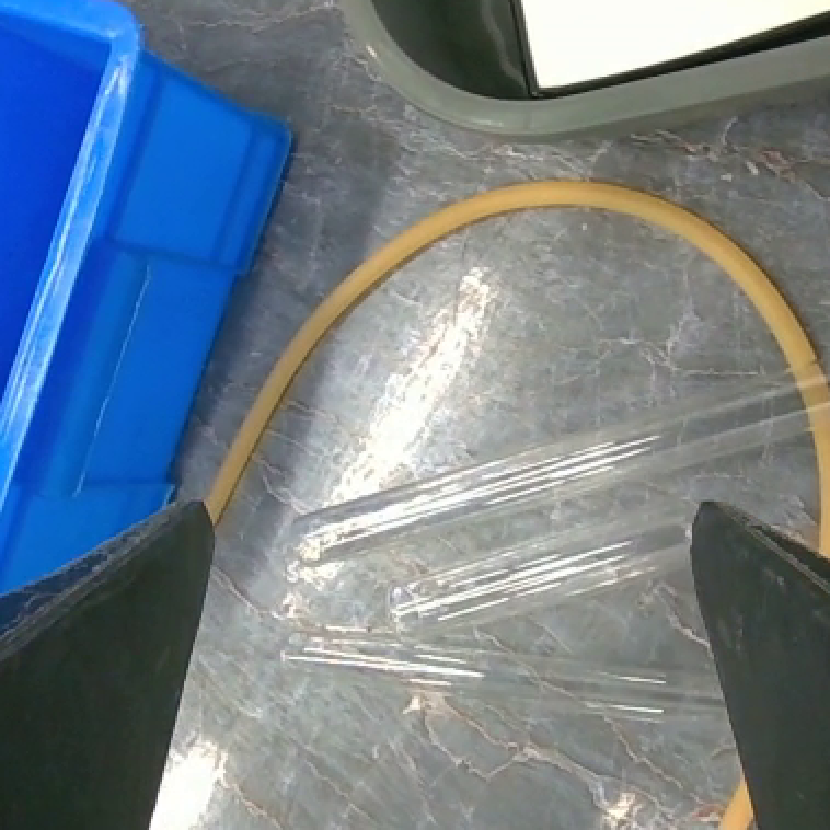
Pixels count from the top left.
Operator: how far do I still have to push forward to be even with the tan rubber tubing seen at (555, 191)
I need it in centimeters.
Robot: 14.1 centimeters
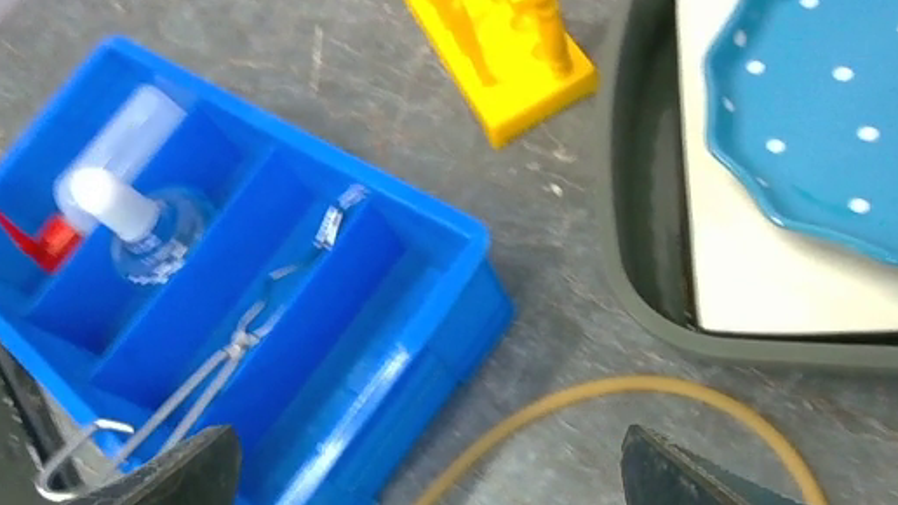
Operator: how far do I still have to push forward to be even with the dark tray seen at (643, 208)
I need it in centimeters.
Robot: 21.9 centimeters
